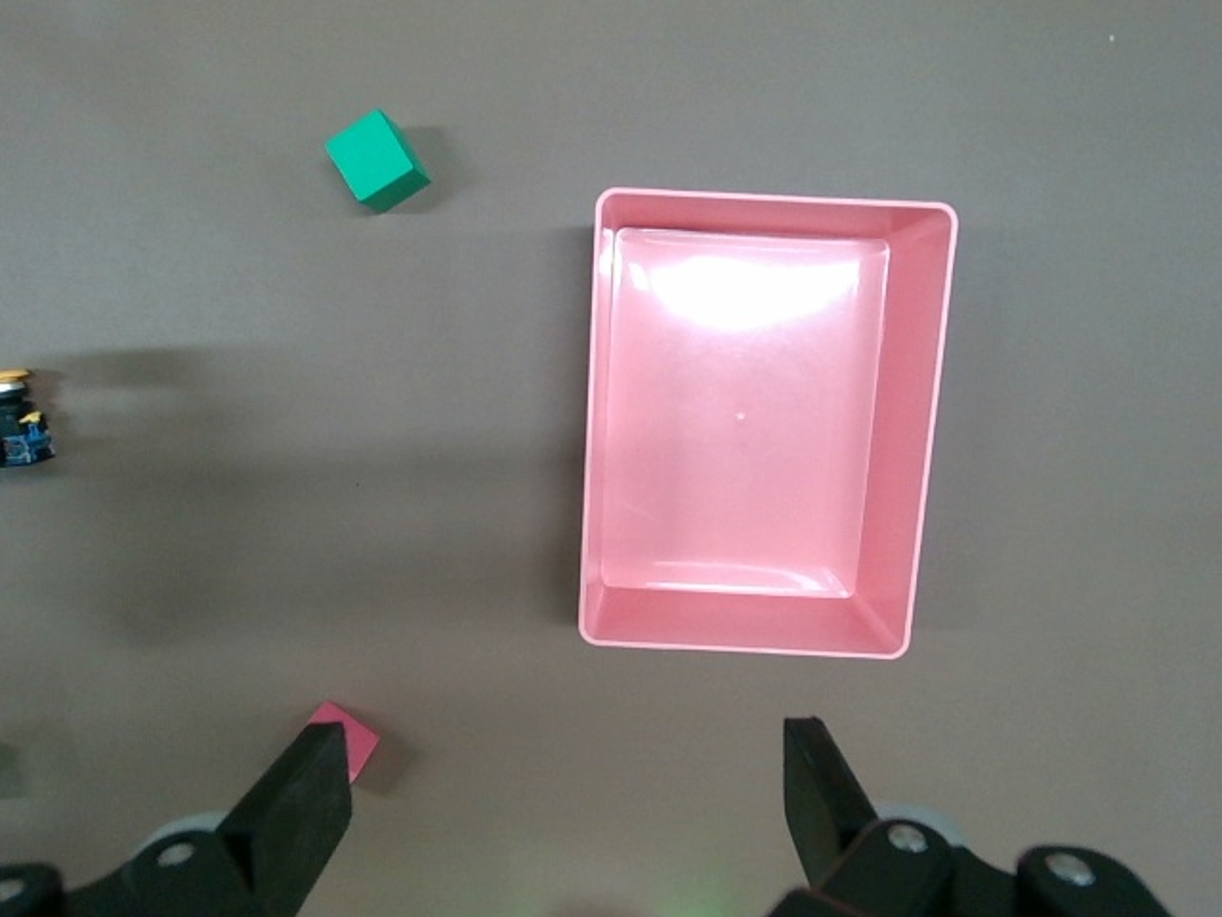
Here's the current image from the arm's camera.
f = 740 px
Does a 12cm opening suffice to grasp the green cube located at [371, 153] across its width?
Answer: yes
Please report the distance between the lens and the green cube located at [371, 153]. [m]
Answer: 0.536m
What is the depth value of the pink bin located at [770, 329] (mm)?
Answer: 600mm
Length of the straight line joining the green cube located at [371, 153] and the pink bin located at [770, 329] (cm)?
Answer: 33.2cm
